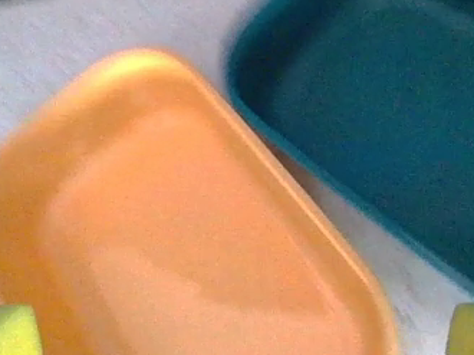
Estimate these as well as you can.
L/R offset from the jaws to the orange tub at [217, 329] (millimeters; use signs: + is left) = +11
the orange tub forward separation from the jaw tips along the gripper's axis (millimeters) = 164
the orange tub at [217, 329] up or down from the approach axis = down
